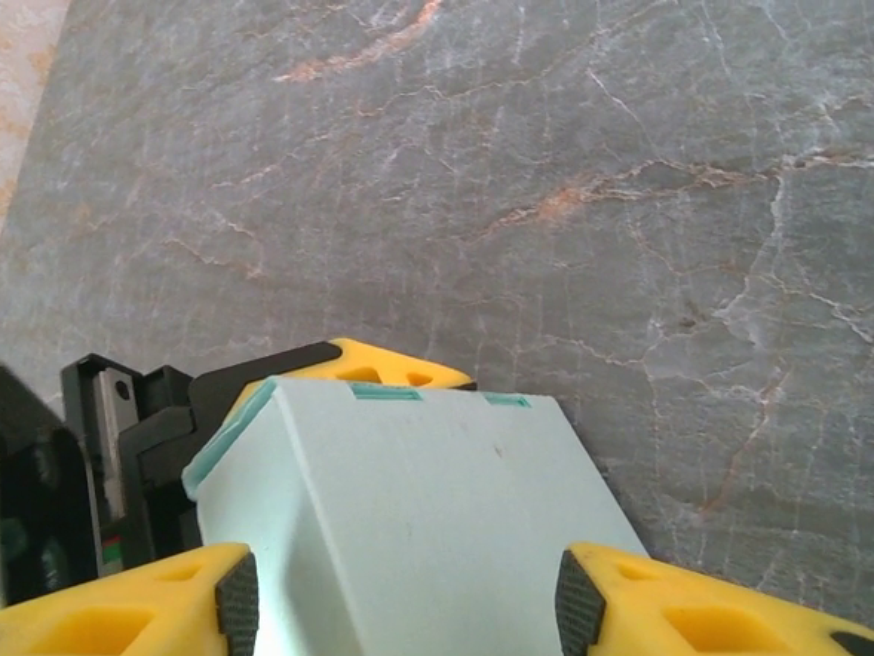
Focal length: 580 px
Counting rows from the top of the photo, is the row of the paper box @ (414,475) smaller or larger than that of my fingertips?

The row number is smaller for the paper box @ (414,475).

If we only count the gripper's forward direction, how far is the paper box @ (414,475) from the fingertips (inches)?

I'd say 1.0 inches.

